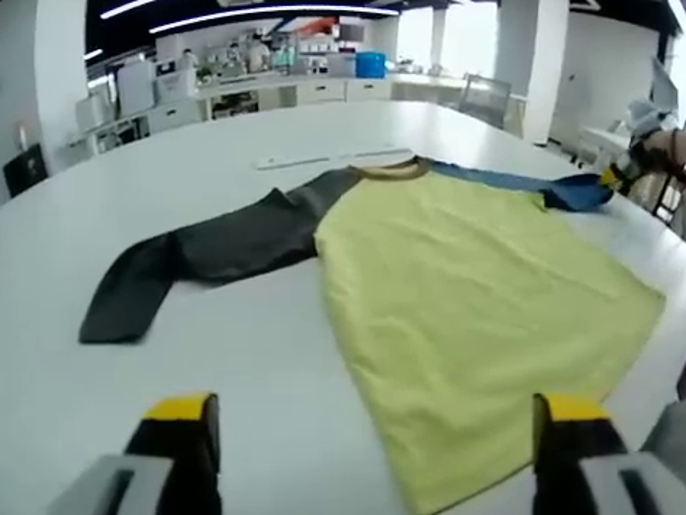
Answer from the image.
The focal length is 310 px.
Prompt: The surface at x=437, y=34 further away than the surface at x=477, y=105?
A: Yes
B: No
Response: A

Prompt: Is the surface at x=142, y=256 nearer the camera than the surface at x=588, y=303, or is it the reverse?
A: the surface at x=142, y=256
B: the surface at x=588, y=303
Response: B

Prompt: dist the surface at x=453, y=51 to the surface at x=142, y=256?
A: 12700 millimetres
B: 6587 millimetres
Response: B

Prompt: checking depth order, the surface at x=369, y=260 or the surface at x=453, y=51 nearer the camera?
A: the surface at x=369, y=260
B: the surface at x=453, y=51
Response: A

